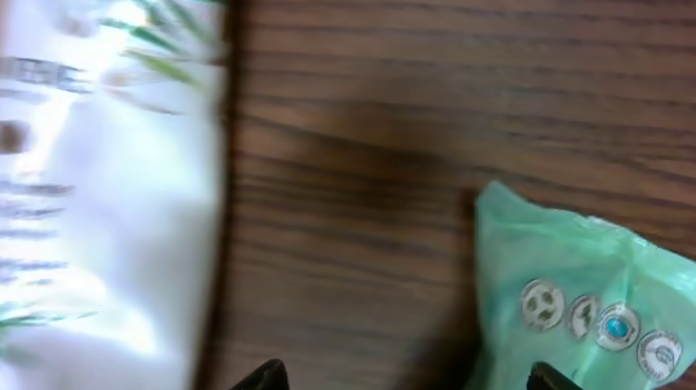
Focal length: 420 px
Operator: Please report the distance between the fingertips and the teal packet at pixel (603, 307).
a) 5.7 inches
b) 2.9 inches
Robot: b)
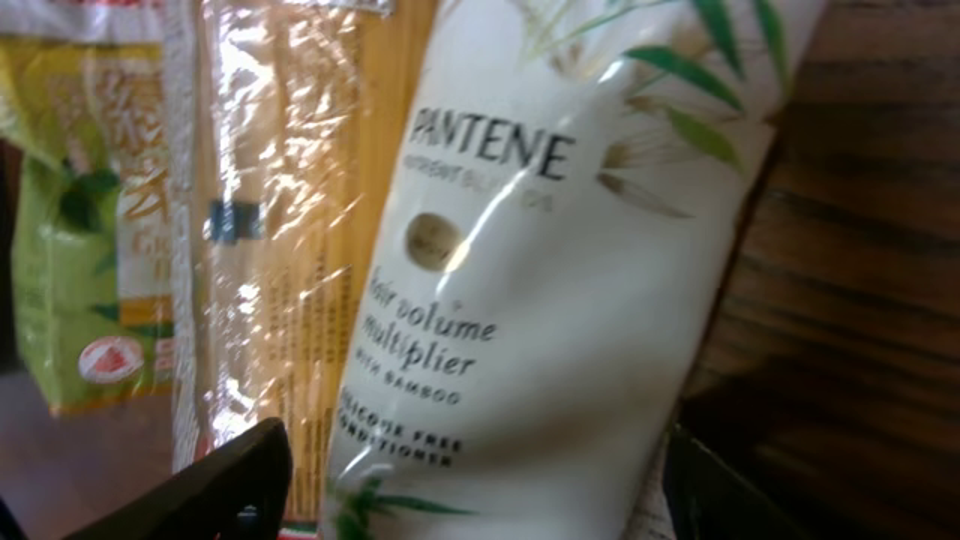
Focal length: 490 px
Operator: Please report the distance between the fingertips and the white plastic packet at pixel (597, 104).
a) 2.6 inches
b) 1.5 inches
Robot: a)
